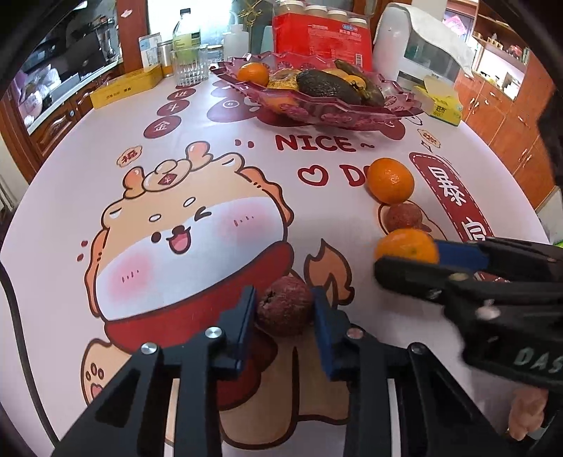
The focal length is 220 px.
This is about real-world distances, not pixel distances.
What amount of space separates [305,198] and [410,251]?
3.87 inches

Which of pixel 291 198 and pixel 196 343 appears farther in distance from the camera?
pixel 291 198

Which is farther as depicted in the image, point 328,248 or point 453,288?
point 328,248

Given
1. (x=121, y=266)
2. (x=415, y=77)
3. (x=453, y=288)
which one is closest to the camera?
(x=453, y=288)

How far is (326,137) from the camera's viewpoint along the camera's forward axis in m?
0.24

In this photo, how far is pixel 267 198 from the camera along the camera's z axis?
17.4cm

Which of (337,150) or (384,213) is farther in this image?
(337,150)

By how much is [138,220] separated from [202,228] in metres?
0.06

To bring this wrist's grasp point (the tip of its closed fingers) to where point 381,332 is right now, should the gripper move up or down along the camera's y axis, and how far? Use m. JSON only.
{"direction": "down", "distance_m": 0.027}

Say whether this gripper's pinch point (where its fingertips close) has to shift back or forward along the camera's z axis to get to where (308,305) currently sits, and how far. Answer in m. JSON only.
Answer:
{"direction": "back", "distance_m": 0.027}

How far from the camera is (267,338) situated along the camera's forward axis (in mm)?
117

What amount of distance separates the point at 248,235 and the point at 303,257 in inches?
1.65

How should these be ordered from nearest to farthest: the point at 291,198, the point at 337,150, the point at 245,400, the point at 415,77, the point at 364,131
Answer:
1. the point at 245,400
2. the point at 291,198
3. the point at 337,150
4. the point at 364,131
5. the point at 415,77

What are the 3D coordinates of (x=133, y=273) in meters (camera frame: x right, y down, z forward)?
(-0.106, 0.025, 0.129)

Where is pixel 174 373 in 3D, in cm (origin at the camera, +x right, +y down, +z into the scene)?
(-4.0, 5.1, 6.3)

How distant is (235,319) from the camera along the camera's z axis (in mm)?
88

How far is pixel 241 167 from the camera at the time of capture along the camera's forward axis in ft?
0.63

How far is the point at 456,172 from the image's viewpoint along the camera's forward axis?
9.68 inches

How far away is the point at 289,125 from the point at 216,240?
7.13 inches

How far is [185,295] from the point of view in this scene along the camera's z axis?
0.13m

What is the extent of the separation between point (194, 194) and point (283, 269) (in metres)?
0.10

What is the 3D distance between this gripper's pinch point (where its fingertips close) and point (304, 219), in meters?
0.06

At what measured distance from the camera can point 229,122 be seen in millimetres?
239

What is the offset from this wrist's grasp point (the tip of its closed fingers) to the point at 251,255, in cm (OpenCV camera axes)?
(-1.9, -2.3, 1.5)

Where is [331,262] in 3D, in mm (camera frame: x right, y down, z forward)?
(36, 16, 147)

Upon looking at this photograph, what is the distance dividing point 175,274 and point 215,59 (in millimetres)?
552

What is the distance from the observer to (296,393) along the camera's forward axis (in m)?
0.10
